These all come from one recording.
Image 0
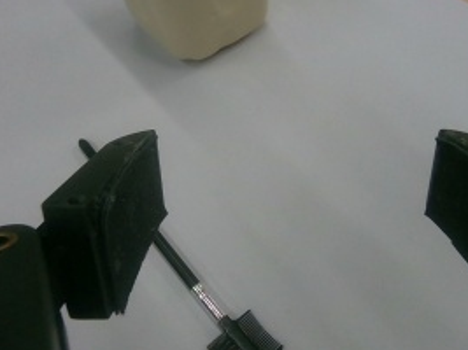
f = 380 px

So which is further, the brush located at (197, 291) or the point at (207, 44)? The point at (207, 44)
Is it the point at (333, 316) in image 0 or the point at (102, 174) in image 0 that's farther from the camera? The point at (333, 316) in image 0
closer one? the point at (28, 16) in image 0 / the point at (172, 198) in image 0 The point at (172, 198) in image 0
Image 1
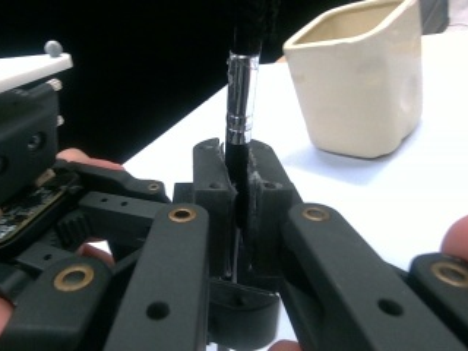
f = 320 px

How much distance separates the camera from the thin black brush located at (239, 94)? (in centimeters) ~8.9 centimetres
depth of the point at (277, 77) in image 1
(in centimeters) ~51.4 centimetres
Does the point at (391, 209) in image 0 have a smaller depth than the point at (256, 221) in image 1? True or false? False
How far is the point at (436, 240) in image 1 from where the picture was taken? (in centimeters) ~20.7 centimetres
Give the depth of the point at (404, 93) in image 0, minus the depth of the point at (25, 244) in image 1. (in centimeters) 12.5 centimetres
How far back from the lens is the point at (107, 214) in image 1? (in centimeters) ~13.2 centimetres
